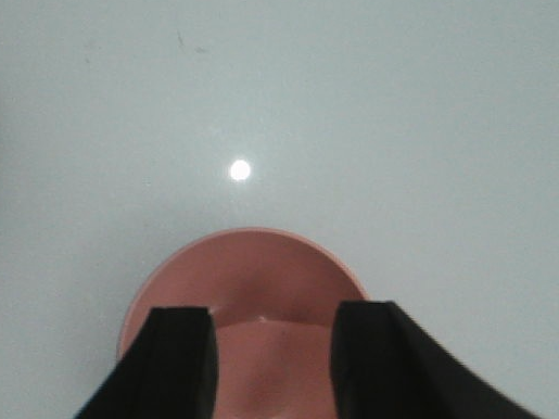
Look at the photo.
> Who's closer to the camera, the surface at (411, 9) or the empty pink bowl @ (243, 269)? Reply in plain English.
Closer: the empty pink bowl @ (243, 269)
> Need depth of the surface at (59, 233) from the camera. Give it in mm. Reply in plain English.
The surface at (59, 233) sits about 359 millimetres away.
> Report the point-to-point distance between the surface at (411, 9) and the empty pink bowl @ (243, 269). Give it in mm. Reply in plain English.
approx 285 millimetres
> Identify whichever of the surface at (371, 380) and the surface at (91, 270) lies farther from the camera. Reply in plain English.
The farther one is the surface at (91, 270).
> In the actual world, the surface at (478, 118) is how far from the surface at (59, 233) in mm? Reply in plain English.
That's roughly 314 millimetres.
